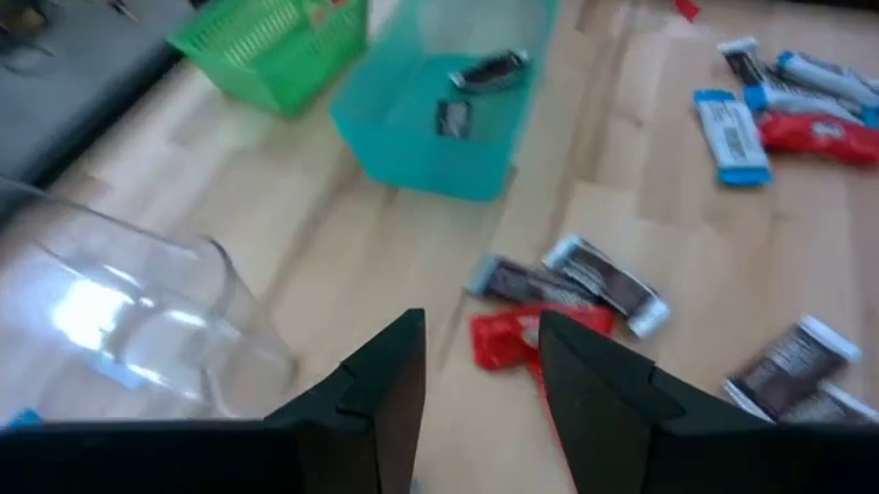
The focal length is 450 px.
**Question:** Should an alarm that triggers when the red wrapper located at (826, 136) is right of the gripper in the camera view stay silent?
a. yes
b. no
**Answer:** b

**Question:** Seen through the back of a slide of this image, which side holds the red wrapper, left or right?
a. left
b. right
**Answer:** a

